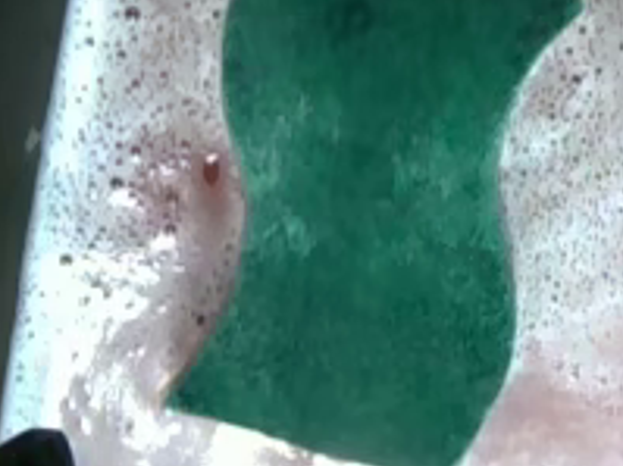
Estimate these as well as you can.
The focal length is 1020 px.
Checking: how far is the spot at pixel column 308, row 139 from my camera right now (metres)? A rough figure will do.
approx. 0.22 meters
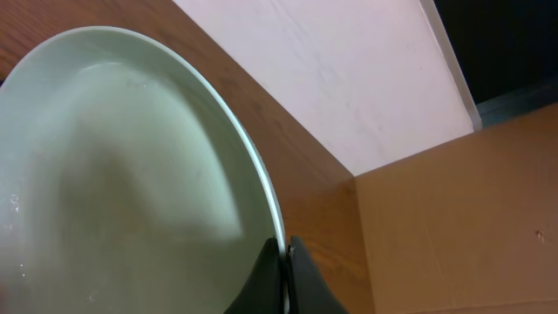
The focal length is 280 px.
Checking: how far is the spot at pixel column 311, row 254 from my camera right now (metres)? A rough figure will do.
approx. 0.57 meters
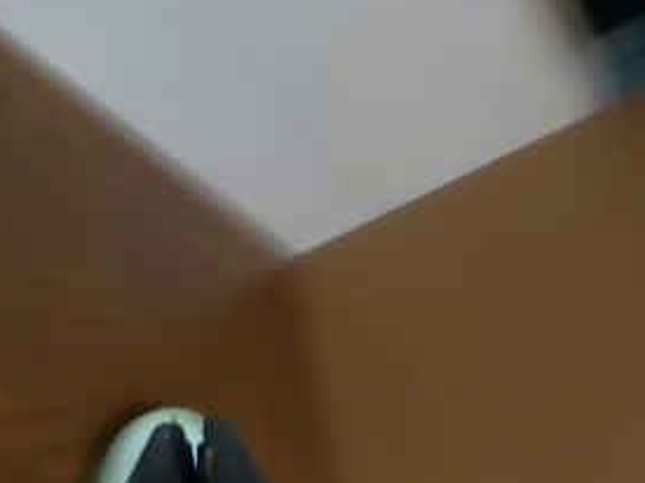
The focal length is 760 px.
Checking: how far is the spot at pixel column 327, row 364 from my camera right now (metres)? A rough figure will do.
approx. 0.85 meters
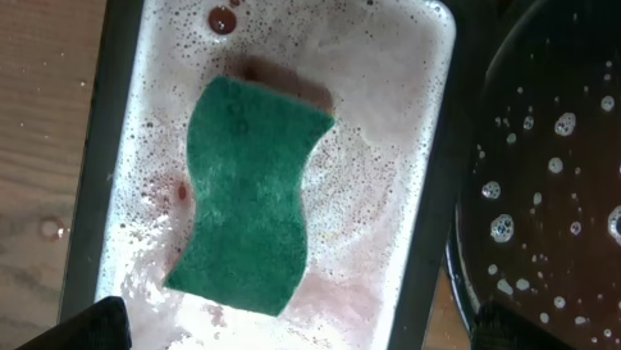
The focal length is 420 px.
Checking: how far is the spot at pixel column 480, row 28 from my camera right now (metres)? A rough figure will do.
approx. 0.24 meters
